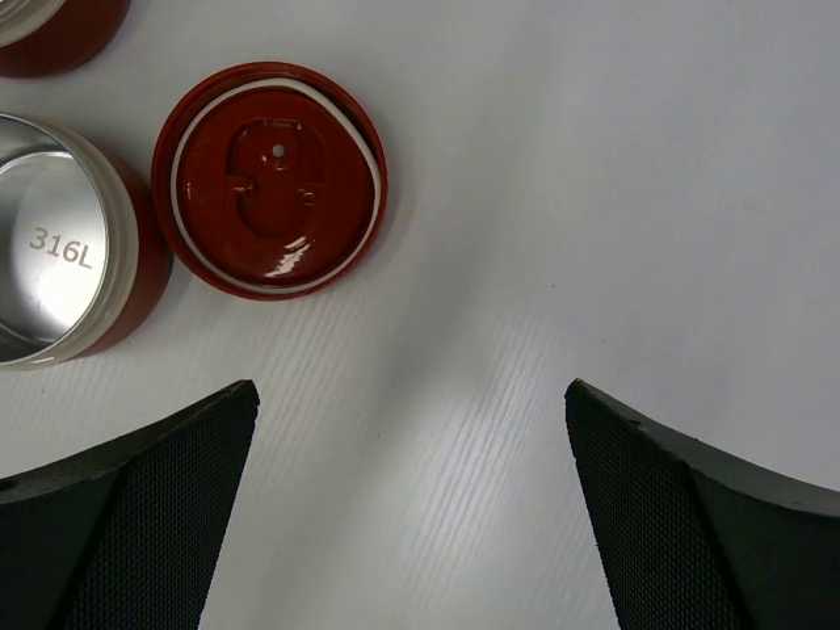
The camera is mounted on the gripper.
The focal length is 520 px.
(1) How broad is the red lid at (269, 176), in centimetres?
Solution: 11.6 cm
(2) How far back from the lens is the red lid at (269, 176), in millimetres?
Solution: 260 mm
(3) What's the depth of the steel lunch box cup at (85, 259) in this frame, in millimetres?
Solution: 262 mm
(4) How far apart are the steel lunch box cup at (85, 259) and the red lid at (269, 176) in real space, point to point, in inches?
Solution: 4.1 in
